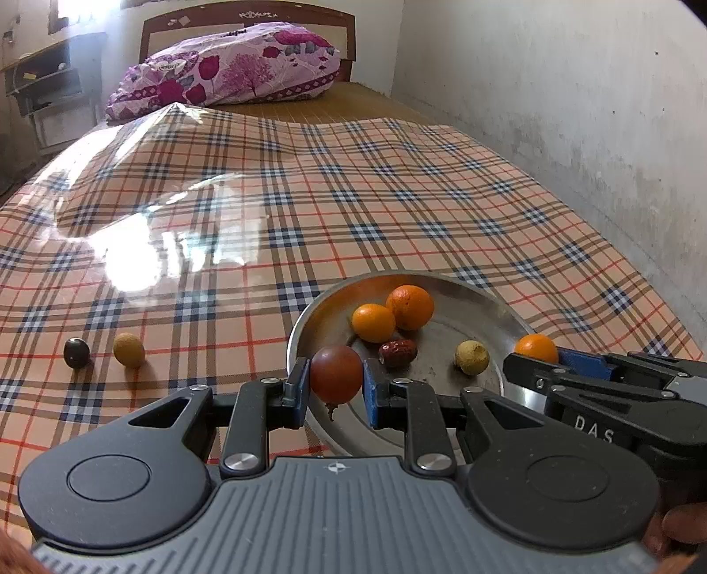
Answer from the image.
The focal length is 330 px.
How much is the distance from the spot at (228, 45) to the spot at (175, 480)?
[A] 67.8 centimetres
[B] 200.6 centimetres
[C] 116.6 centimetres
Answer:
C
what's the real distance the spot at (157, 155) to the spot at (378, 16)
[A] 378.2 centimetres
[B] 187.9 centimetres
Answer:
B
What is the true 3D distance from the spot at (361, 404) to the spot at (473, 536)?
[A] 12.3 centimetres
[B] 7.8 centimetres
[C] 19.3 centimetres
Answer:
C
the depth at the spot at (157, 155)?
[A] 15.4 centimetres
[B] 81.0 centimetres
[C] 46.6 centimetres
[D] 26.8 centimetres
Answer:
C
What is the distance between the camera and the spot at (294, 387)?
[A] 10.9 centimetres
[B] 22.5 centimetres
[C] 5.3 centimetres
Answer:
A
